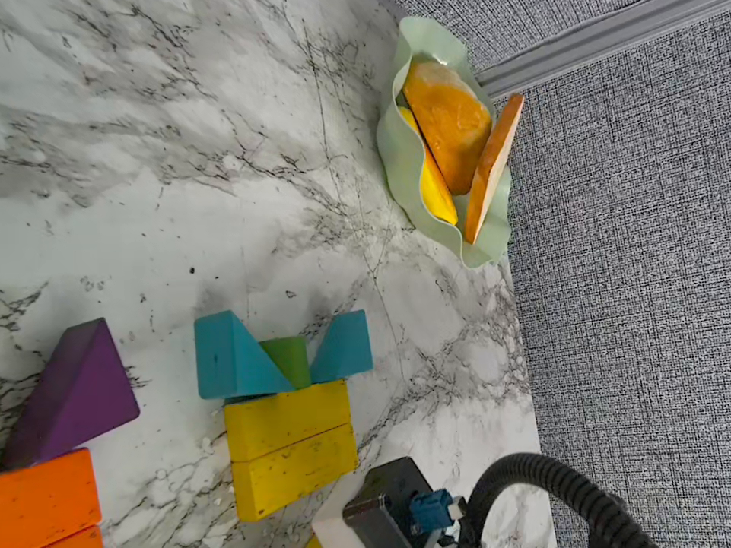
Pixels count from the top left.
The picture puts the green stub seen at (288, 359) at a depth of 0.31 m.
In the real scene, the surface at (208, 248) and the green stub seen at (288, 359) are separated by 0.07 m, point to point.
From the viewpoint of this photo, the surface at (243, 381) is 0.27 m away.
